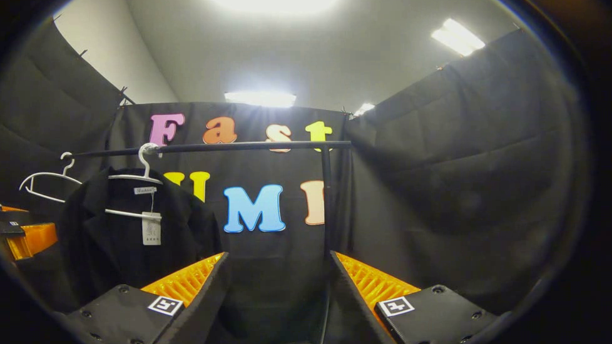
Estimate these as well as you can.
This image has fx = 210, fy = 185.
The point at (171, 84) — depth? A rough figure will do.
Looks like 229 cm.
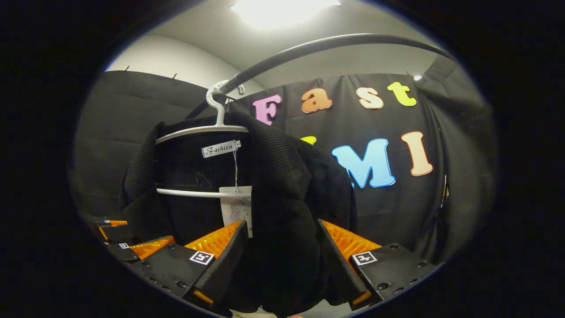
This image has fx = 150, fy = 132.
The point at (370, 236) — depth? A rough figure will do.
Looks like 59 cm.
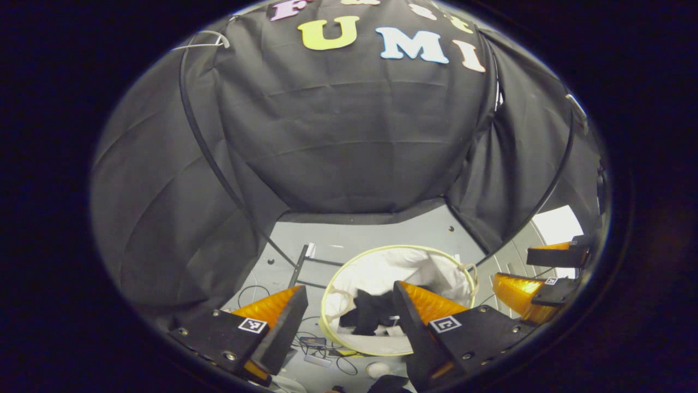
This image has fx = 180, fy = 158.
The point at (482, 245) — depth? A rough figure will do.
Looks like 96 cm.
